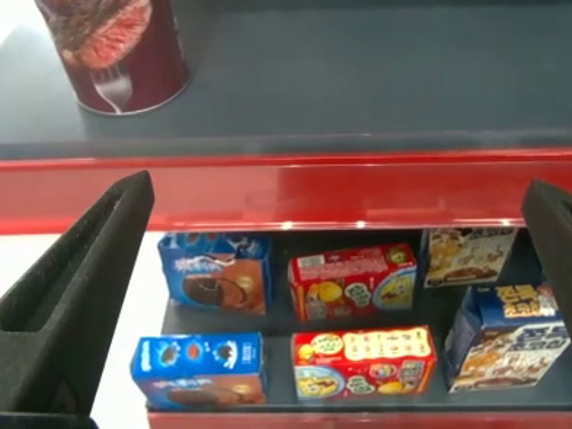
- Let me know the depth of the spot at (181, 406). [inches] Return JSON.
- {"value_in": 19.9}
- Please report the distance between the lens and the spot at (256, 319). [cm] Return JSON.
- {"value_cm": 57.9}
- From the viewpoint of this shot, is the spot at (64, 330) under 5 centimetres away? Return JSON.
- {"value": false}
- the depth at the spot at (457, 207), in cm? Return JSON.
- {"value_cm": 24.2}
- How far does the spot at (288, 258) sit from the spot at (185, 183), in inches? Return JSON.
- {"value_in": 13.9}
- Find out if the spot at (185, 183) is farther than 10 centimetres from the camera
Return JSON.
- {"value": true}
